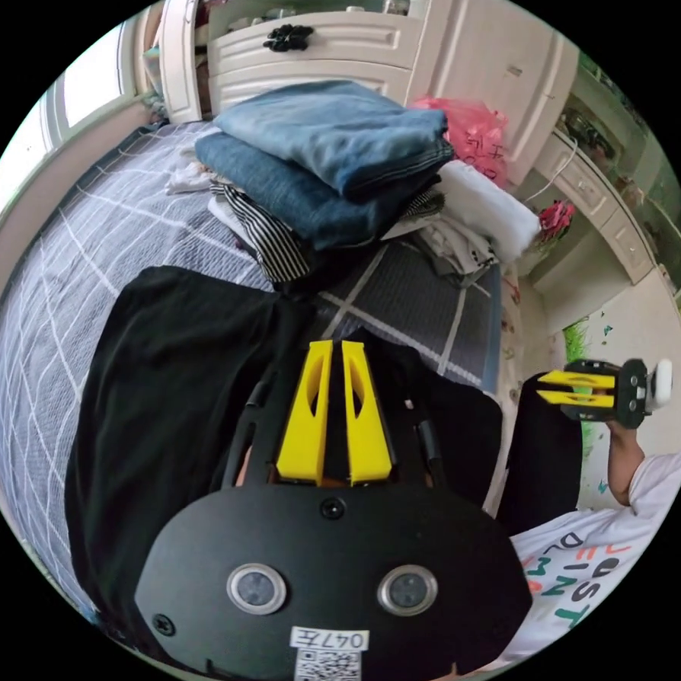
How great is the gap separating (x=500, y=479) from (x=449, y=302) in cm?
36.9

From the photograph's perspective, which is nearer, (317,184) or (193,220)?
(317,184)

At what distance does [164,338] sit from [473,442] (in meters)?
0.55

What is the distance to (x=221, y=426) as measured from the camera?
0.24m

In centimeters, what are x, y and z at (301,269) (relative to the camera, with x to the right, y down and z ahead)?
(-5.3, -9.7, 28.0)

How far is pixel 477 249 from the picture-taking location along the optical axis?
38.5 centimetres

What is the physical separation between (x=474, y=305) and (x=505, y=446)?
0.976ft

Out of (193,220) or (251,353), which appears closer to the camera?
(251,353)

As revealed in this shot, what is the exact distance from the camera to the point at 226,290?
1.122ft

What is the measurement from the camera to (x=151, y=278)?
0.32 metres

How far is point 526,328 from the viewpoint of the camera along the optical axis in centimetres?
43.6

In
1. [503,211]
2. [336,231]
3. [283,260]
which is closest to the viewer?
[336,231]

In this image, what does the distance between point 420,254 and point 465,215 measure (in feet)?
0.44

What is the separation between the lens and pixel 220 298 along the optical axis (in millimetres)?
334

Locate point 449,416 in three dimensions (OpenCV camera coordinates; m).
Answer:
(0.172, 0.118, 0.300)

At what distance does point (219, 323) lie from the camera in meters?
0.31

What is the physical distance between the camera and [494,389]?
34.5 centimetres

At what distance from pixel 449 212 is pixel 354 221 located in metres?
0.34

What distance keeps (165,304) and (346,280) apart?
0.35m

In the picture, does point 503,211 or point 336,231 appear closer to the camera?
point 336,231

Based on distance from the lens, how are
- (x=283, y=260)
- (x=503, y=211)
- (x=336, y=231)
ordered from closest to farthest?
(x=336, y=231), (x=283, y=260), (x=503, y=211)

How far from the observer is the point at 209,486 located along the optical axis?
0.710 ft

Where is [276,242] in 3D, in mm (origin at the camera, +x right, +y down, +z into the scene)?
(-83, -127, 252)
